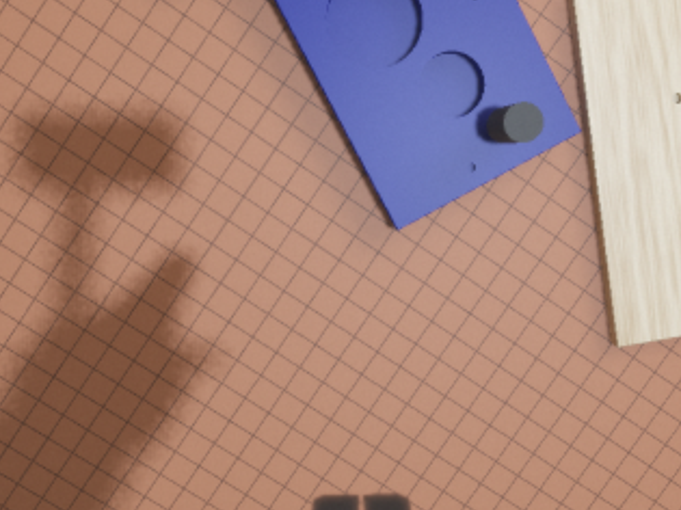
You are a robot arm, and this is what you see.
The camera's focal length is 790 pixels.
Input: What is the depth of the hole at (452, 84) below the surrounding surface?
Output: around 0.5 inches
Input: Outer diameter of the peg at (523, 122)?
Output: around 0.8 inches
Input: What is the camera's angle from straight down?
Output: around 7 degrees
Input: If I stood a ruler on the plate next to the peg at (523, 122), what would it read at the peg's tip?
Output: around 1.6 inches
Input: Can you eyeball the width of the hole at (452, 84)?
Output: around 1.4 inches
